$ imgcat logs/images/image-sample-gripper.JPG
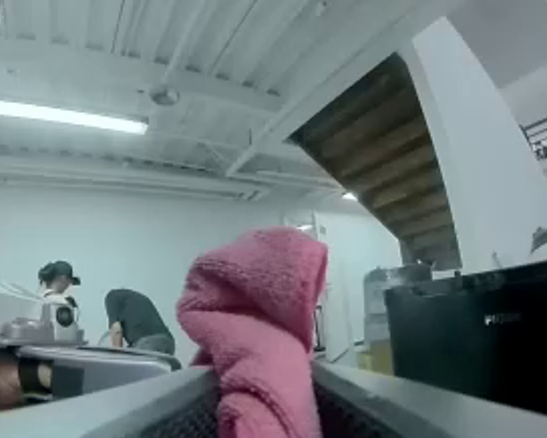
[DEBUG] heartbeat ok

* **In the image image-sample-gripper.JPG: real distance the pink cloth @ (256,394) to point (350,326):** 4.50 m
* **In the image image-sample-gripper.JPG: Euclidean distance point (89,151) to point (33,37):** 1.57 m
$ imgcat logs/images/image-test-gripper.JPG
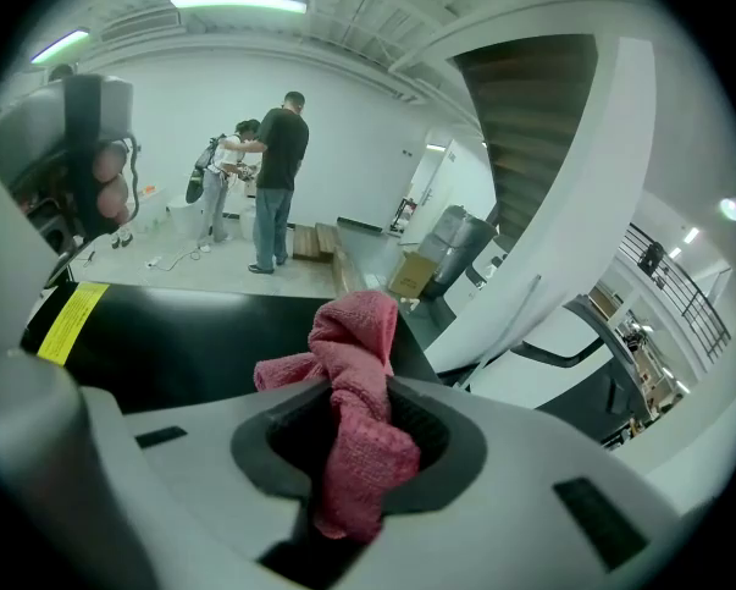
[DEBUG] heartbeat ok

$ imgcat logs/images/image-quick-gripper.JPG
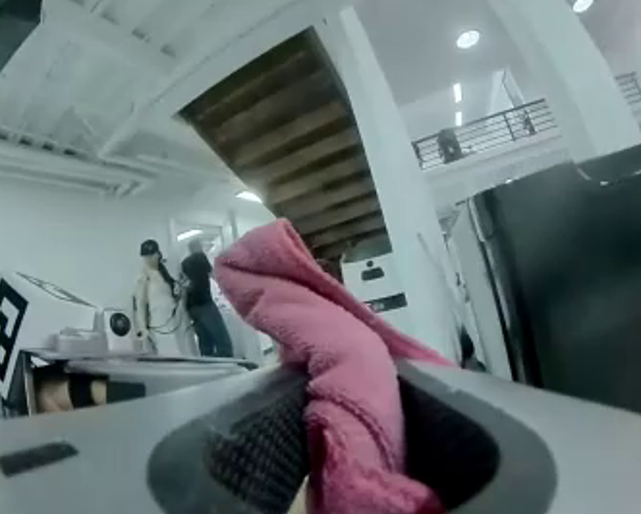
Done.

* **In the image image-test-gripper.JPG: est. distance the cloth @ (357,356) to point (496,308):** 0.95 m
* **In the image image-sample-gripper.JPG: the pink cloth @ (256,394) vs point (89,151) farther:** point (89,151)
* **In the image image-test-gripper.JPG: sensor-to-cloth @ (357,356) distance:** 0.10 m
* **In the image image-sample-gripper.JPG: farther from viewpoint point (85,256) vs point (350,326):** point (350,326)
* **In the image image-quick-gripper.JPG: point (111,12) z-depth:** 1.17 m
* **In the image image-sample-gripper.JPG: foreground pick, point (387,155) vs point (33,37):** point (33,37)
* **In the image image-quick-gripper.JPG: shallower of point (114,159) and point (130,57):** point (130,57)
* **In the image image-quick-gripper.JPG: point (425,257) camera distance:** 1.38 m
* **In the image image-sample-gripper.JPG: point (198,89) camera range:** 2.13 m
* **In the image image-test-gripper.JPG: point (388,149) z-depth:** 2.45 m
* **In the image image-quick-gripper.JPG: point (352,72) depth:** 1.34 m
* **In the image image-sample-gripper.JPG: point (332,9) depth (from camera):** 1.72 m
